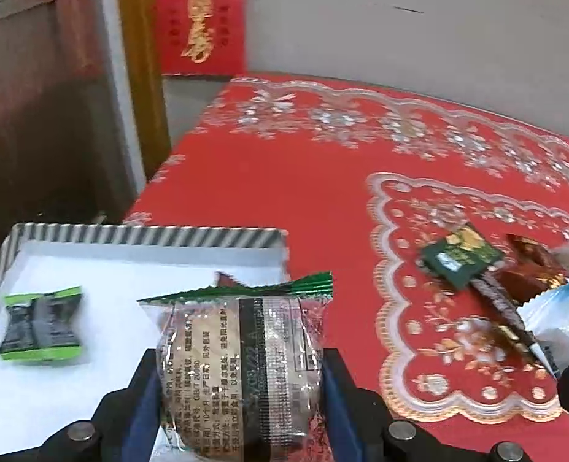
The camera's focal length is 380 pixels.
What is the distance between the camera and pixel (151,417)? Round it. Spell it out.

Nine centimetres.

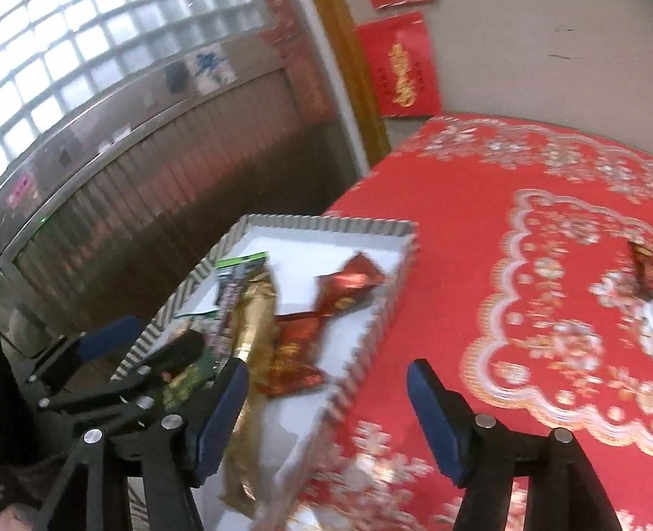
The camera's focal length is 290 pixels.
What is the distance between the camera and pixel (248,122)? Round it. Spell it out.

Forty-nine centimetres.

